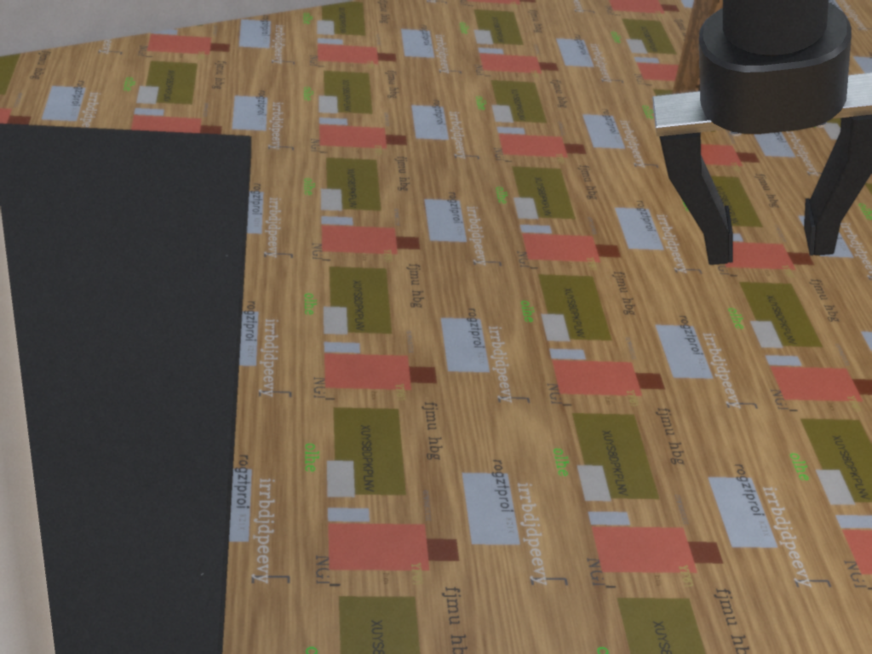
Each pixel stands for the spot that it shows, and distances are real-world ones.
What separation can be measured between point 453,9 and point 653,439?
1.453 metres

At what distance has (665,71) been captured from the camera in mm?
2869

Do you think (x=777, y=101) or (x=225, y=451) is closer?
(x=777, y=101)

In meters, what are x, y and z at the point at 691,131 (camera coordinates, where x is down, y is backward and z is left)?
(-0.083, -0.555, -0.108)

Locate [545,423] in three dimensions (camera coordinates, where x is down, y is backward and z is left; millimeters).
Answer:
(140, -1903, -159)

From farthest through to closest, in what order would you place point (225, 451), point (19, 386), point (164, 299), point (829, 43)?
point (164, 299) > point (225, 451) > point (829, 43) > point (19, 386)

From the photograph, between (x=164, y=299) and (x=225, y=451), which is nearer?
(x=225, y=451)

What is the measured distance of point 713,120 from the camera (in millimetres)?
546

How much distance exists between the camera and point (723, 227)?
1.960ft

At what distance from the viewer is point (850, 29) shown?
0.522 m

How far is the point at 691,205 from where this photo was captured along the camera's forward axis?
58.7 cm

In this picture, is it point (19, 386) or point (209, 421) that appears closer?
point (19, 386)

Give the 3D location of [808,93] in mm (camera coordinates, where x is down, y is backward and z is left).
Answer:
(-93, -522, -148)

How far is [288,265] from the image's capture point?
2.149 meters

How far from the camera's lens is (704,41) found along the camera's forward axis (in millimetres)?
531

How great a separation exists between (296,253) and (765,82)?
1.699 m

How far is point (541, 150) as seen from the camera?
2538 mm

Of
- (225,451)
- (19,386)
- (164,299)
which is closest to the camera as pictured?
(19,386)

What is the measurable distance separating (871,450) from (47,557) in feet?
4.890

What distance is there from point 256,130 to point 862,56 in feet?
4.794

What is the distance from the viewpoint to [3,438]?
0.291 metres

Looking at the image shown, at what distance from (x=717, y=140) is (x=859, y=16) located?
85.0 centimetres

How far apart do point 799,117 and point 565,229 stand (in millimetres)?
1795
